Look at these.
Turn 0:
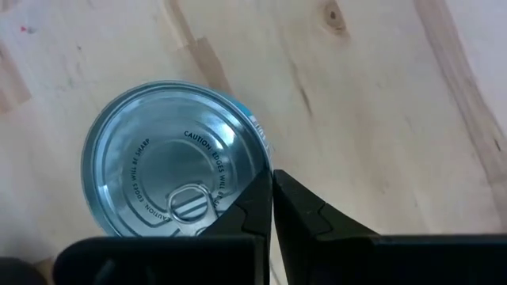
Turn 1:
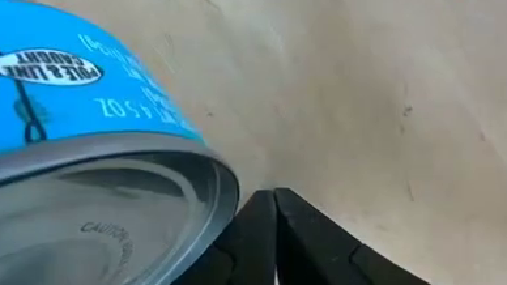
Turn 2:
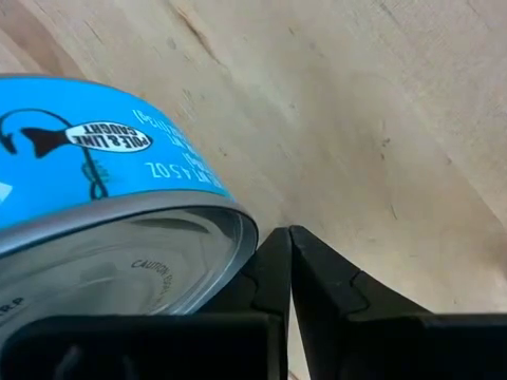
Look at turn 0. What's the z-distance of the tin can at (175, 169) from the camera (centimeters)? 12.1 centimetres.
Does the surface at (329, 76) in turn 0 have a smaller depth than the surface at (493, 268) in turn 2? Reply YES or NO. NO.
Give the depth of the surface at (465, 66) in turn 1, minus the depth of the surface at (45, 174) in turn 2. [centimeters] 4.6 centimetres.
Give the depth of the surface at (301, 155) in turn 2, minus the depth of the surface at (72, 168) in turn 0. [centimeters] -6.0 centimetres.
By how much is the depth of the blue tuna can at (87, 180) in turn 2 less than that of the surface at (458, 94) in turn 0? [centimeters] 7.1 centimetres.
